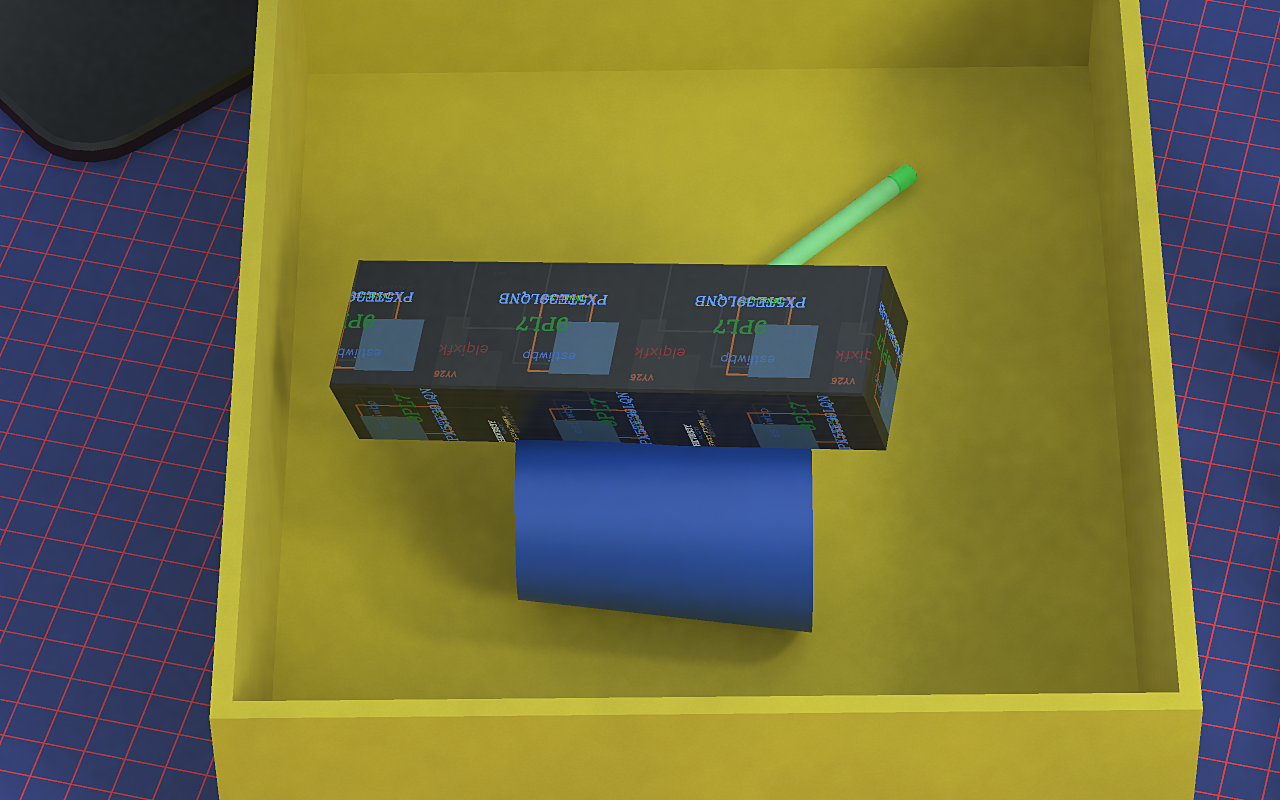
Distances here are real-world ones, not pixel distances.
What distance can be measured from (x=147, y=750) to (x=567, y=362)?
0.626 ft

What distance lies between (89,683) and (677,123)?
0.323 m

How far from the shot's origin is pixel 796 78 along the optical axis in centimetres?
194.6

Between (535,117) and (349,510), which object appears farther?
(535,117)

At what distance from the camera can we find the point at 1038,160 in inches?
75.44

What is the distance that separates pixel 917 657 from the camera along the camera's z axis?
1.764 metres

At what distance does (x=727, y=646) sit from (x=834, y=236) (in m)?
0.188

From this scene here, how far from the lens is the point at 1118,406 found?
182.5 centimetres

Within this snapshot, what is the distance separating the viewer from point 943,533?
1.800m

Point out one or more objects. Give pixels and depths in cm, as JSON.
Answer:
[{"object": "pen", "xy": [848, 217], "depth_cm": 188.9}, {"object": "cup", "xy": [667, 530], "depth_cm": 172.2}]

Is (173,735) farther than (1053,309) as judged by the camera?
No

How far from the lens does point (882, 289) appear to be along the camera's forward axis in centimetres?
170.2

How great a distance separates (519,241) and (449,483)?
0.116 metres

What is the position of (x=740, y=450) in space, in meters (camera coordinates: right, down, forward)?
(0.033, 0.016, 1.726)

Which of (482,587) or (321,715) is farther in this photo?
(482,587)

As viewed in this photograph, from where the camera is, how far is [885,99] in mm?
1938

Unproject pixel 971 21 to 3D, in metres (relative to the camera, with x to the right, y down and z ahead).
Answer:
(0.121, -0.138, 1.931)

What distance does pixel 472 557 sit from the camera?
1.796 meters
